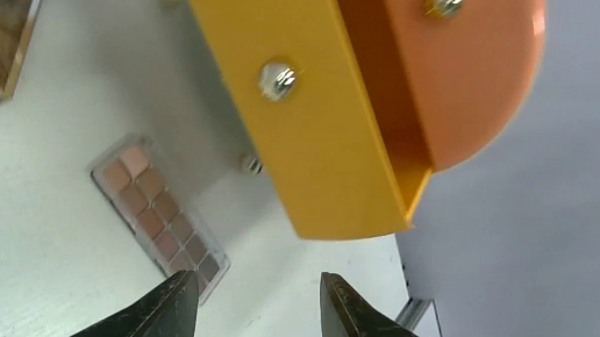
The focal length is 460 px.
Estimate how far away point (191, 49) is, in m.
0.38
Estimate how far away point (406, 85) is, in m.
0.31
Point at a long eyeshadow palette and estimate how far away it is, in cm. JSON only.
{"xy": [170, 231], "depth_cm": 34.4}
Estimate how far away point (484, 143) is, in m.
0.29
